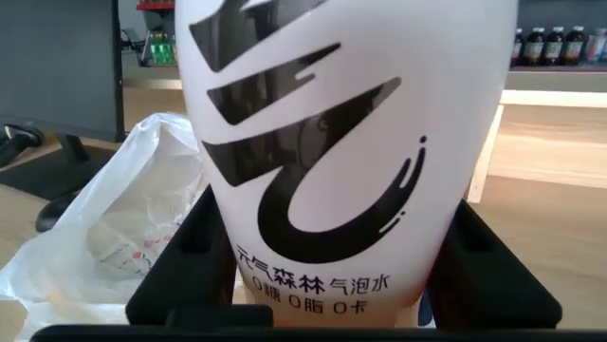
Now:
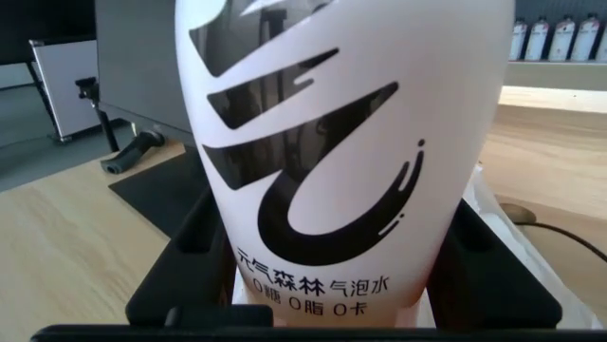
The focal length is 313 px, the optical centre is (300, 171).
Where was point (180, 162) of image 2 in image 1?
[58, 155]
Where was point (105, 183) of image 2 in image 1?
out of view
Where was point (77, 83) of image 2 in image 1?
out of view
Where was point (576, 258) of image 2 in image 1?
hidden
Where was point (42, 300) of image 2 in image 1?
out of view
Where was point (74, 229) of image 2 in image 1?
out of view
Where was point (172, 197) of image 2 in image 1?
[47, 178]
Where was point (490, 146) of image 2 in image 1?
hidden
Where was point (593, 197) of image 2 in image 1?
hidden
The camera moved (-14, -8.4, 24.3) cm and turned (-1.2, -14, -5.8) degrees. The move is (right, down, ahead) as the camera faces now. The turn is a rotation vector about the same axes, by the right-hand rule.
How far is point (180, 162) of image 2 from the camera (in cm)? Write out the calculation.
In image 1: (58, 155)
Lens distortion: small
Corrected for the turn = (58, 155) rotated by (1.2, 14, 5.8) degrees = (165, 133)
Shift in y = 133 - 162 = -29 px
Pixels from centre = 133 - 171 = -38 px
Depth = (focal length * move down - pixels from centre * move ahead) / shift = (313 * (-8.4) - (-38) * 24.3) / (-29) = (-2629.2 - (-923.4)) / (-29) = -1705.8 / (-29) = 58.8 cm
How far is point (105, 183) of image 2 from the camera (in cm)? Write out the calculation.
In image 1: out of view, so can't triangulate
Depth ≈ 56.4 cm
